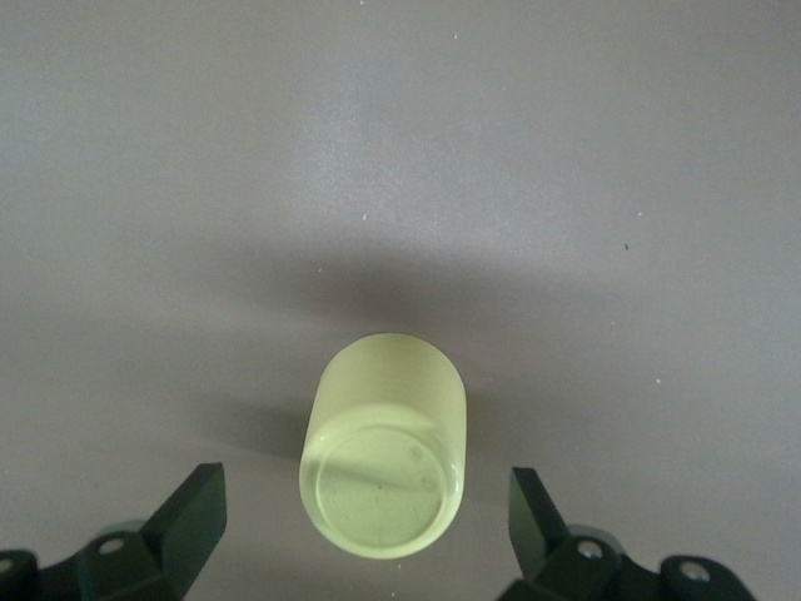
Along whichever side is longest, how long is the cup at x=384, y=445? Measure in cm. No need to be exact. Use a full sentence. The overall length of the cup at x=384, y=445 works out to 10cm.
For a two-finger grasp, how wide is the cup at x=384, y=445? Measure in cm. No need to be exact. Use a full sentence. In reality, the cup at x=384, y=445 is 6cm wide.
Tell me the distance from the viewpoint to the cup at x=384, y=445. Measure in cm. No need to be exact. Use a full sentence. From the lens, the cup at x=384, y=445 is about 16cm away.
